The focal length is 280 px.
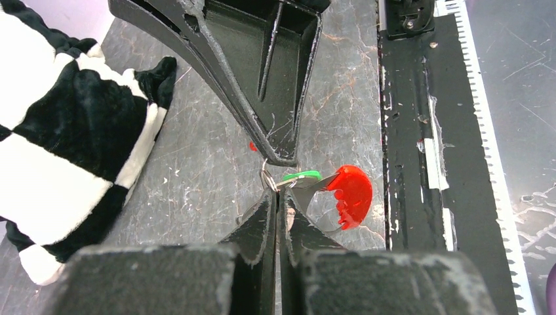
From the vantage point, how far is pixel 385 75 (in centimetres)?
43.3

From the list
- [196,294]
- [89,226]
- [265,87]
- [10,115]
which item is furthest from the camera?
[89,226]

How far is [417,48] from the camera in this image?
0.43m

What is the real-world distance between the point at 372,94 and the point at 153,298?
0.44 m

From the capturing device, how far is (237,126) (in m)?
0.48

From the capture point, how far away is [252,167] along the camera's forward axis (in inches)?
17.17

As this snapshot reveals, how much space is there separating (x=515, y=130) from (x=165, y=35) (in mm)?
393

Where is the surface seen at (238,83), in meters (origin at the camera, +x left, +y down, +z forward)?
(0.021, -0.036, 0.138)

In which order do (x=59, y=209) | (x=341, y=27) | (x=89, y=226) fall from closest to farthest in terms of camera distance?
(x=59, y=209)
(x=89, y=226)
(x=341, y=27)

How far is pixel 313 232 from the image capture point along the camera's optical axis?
8.9cm

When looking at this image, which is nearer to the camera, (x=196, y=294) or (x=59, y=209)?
(x=196, y=294)

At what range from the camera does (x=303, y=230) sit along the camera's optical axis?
89 millimetres

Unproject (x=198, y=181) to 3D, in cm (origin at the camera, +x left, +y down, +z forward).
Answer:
(13.5, 3.7, 45.8)

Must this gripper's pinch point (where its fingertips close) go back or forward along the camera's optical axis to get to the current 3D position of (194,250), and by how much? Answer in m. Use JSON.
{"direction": "back", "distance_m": 0.115}

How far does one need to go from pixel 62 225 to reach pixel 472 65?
0.63 m

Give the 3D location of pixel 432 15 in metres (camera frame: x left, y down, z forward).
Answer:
(-0.235, -0.224, 0.440)

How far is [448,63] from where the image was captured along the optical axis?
0.40m

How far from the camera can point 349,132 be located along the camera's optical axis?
41.0cm

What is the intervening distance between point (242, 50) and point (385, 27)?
41.8 centimetres

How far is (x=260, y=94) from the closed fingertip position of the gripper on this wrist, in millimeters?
52

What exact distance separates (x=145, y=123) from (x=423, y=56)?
0.46 meters

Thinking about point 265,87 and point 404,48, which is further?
point 404,48

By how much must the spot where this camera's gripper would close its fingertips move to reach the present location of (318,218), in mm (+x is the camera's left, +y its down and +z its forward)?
(-50, 60, 222)

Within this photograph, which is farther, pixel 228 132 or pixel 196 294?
pixel 228 132

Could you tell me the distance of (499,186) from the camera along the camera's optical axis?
12.55 inches

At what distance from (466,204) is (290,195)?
283 mm

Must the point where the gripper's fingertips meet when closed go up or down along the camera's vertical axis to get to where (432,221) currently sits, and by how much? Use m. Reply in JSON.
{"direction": "down", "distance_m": 0.054}
